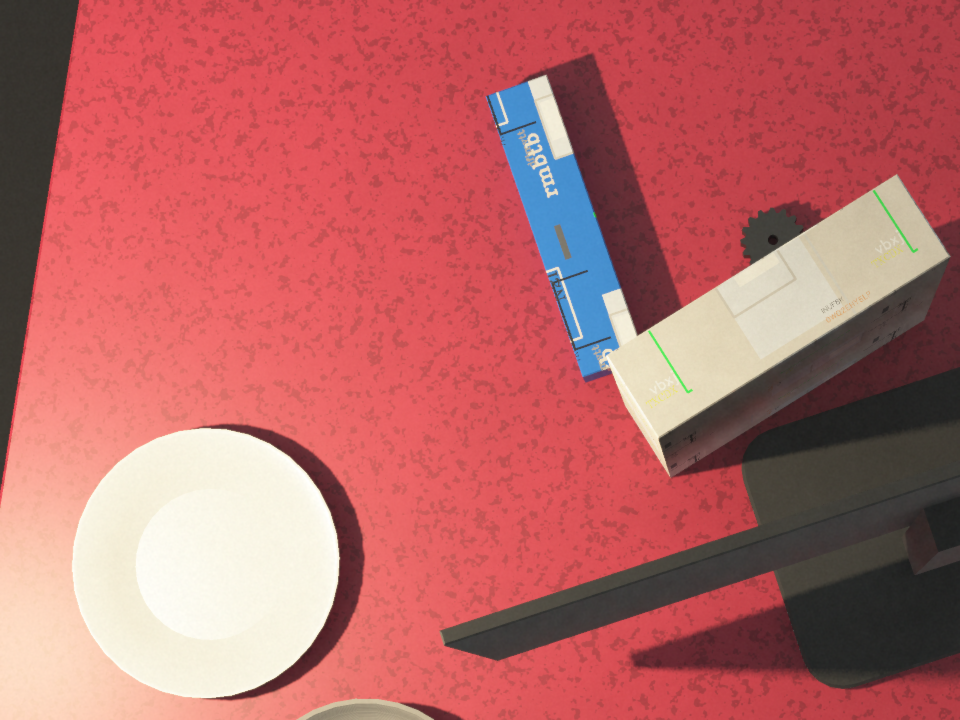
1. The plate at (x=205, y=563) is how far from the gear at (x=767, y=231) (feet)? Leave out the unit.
1.4
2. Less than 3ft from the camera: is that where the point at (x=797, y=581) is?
no
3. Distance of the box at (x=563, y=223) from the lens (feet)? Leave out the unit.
6.9
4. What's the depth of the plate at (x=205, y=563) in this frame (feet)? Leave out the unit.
6.9
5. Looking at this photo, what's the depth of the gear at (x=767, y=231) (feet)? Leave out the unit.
6.9
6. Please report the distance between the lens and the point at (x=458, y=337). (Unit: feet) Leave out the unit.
7.0
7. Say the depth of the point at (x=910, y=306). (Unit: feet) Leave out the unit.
6.4
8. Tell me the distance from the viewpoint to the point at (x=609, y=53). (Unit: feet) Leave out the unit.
7.0
